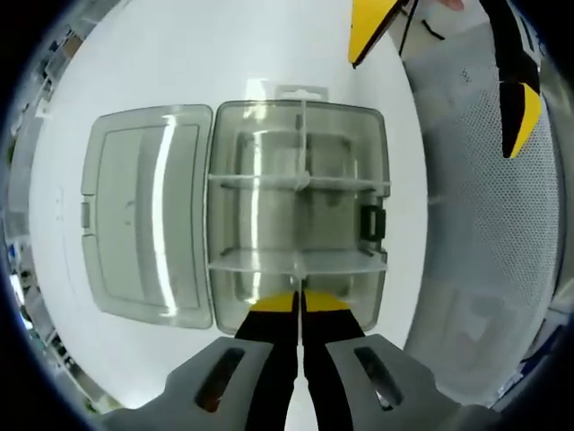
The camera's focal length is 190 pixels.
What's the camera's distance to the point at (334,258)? roughly 13.8cm
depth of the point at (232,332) roughly 10.9cm
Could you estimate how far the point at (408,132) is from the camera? roughly 16.6cm
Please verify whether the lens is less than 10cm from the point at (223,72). no
